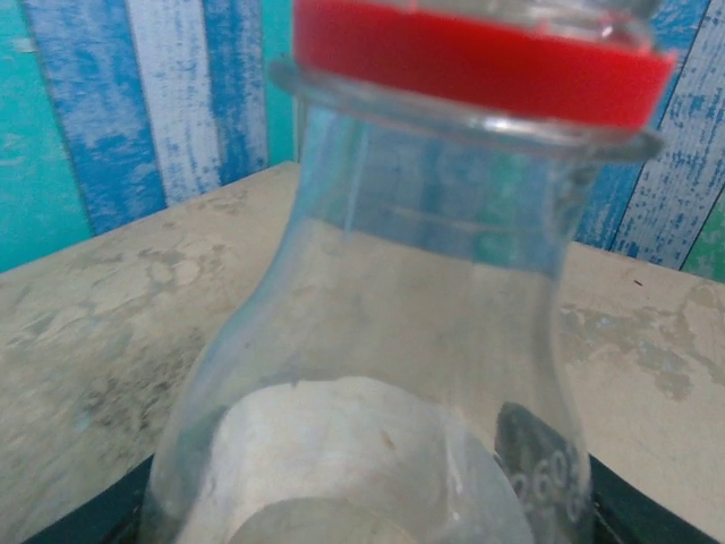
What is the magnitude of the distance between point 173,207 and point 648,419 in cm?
51.9

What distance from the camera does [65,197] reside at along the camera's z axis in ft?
1.454

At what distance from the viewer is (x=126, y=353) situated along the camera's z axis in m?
0.324

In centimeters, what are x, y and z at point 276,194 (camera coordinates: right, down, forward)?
(-11.7, -10.4, 59.0)

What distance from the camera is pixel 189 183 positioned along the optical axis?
57.0 centimetres

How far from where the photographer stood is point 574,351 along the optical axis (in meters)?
0.358

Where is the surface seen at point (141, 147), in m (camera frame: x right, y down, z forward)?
(-0.253, -0.141, 0.498)

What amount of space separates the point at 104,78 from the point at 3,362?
29.2 cm

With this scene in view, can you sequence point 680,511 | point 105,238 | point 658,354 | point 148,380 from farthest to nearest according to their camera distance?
point 105,238 > point 658,354 > point 148,380 > point 680,511

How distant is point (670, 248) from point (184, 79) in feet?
2.034

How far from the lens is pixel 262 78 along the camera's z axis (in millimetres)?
623

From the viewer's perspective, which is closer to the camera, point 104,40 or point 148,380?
point 148,380

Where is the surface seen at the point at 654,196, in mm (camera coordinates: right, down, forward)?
(343, -90, 519)

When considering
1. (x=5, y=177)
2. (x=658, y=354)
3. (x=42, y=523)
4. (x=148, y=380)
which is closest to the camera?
(x=42, y=523)

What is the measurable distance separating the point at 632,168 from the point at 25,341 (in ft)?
2.050

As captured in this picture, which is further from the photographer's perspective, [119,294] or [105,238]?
[105,238]

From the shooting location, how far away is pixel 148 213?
532mm

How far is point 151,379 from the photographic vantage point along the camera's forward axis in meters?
0.304

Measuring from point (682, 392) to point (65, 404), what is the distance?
43.3cm

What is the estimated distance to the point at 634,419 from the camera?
30.2 centimetres

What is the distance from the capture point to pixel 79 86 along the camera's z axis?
42.5cm

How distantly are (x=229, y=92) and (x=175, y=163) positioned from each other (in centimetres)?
12.3
